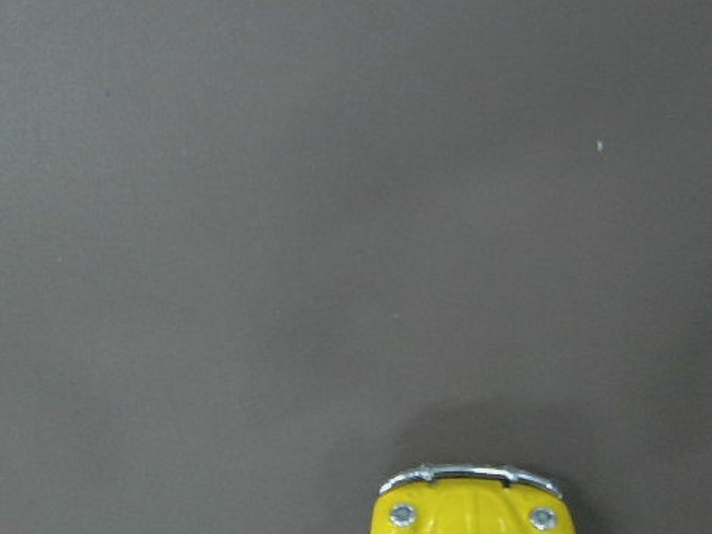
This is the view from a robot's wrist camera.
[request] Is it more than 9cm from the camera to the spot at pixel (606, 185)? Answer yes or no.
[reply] yes
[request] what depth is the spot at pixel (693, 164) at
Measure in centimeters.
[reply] 17.0
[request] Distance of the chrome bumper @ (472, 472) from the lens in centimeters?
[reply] 17.3
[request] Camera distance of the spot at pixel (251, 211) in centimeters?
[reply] 18.0
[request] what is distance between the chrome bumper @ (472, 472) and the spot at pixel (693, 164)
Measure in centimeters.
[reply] 9.4
